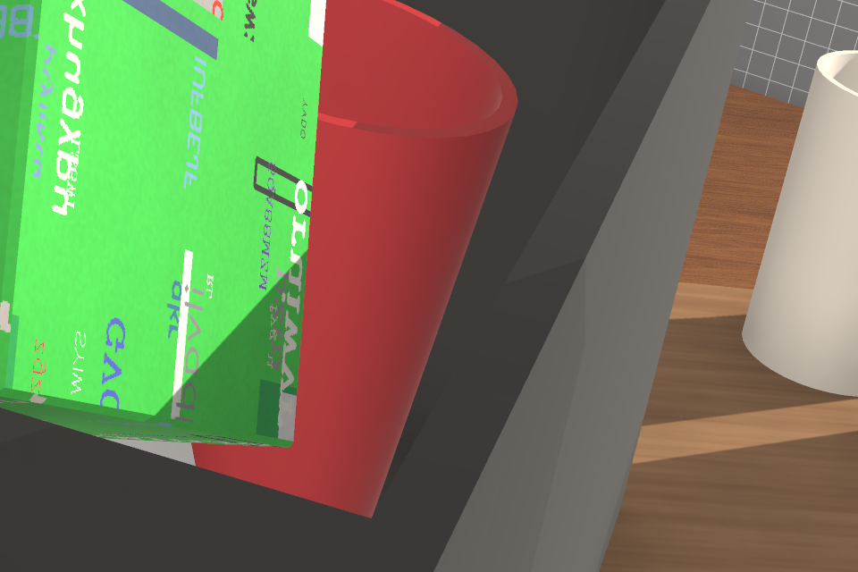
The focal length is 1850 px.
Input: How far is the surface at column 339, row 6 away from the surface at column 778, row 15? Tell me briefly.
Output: Around 2771 millimetres, point to point.
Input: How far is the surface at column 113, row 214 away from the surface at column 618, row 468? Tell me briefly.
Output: Around 306 millimetres, point to point.
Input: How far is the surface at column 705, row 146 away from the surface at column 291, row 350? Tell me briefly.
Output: Around 254 millimetres, point to point.
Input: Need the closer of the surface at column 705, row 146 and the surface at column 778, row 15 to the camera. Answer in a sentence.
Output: The surface at column 705, row 146 is closer.
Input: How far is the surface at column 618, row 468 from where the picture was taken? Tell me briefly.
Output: Close to 481 millimetres.
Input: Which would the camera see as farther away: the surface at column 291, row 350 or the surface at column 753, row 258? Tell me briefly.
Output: Probably the surface at column 753, row 258.
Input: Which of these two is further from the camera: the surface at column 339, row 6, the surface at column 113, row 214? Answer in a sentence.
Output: The farther one is the surface at column 339, row 6.
